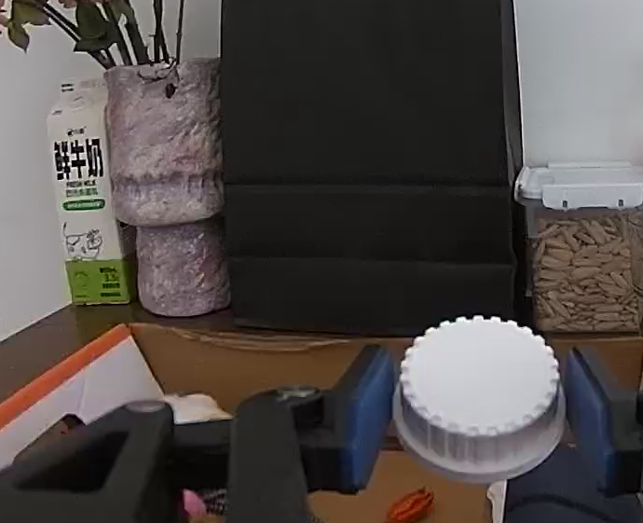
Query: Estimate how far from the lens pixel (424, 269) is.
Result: 563 millimeters or so.
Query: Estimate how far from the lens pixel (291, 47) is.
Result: 567 millimeters or so.
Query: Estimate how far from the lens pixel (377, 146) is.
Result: 555 millimeters or so.
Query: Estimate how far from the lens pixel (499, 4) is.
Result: 479 millimeters or so.
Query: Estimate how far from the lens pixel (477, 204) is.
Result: 532 millimeters or so.
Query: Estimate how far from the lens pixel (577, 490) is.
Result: 256 millimeters or so.
